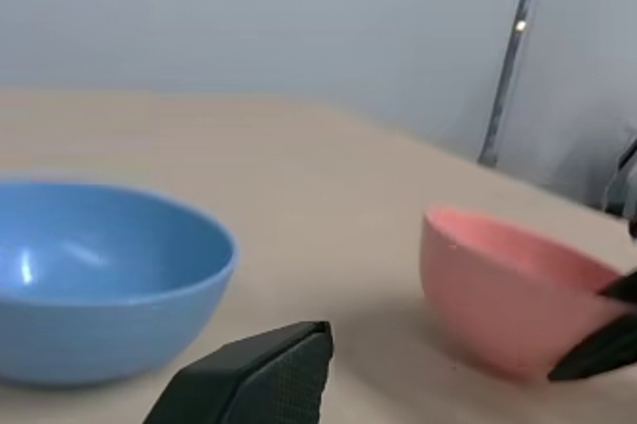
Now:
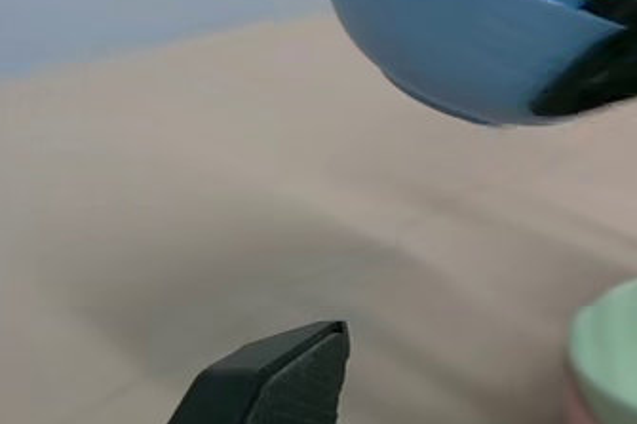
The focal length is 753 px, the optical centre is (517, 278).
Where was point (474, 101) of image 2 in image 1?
moved
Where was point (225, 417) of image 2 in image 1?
on the gripper
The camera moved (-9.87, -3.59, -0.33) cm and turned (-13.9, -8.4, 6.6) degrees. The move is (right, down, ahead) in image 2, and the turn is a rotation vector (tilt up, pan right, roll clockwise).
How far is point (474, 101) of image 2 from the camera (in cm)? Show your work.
Same point in image 1: it moved, so can't triangulate
Depth by eye ≈ 25.6 cm
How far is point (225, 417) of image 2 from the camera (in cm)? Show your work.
Same point in image 1: it moves with the camera, so can't triangulate
Depth by eye ≈ 6.9 cm
